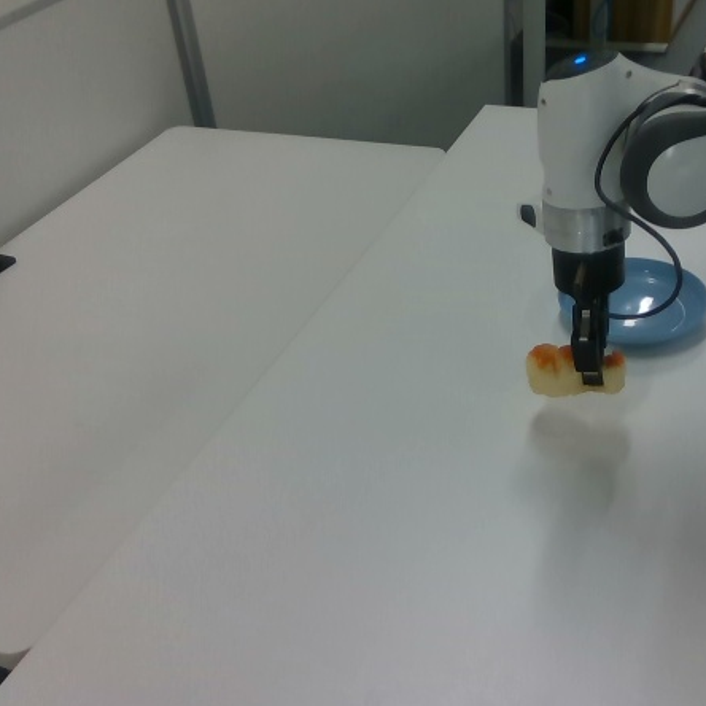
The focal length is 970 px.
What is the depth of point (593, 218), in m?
0.93
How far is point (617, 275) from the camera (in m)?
0.98
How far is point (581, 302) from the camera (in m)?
0.99
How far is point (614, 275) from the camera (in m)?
0.98
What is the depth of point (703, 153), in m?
0.80
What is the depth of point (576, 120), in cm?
88.2
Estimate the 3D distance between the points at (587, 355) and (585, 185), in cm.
18.4
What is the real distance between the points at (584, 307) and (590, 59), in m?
0.25
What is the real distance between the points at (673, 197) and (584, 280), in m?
0.18
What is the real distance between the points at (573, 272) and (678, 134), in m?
0.21
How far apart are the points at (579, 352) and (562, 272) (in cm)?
8.5
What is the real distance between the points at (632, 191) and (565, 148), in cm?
9.2
